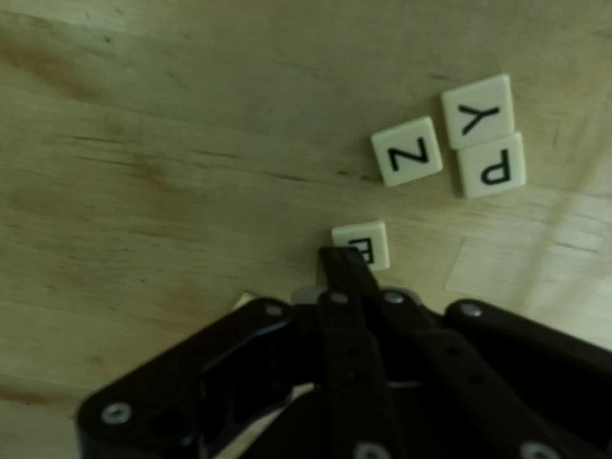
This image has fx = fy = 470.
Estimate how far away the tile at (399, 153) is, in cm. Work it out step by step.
Actual size ≈ 1.9 cm
Endpoints: (377, 161), (437, 142)
Size in pixels = √((437 - 377)² + (161 - 142)²) = 63 px
Depth = focal length · actual size / size in pixels = 470 · 1.9 / 63 = 14.2 cm
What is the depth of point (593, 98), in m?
0.141
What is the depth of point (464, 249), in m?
0.169
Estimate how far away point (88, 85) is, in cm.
15.4
